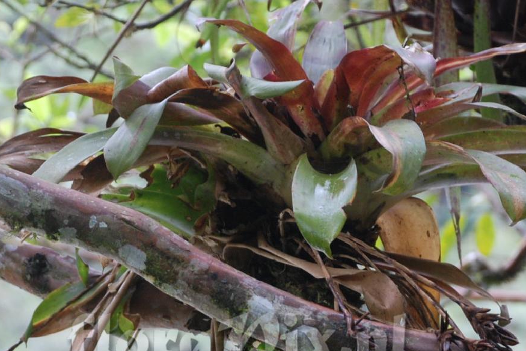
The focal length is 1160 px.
camera depth of the green bromeliad leaf near x=321, y=201	1.09 m
camera depth of the rosette of leaves near x=338, y=248	1.21 m
camera depth of the red bromeliad leaf near x=284, y=73	1.18 m
camera depth of pixel x=193, y=115	1.16 m
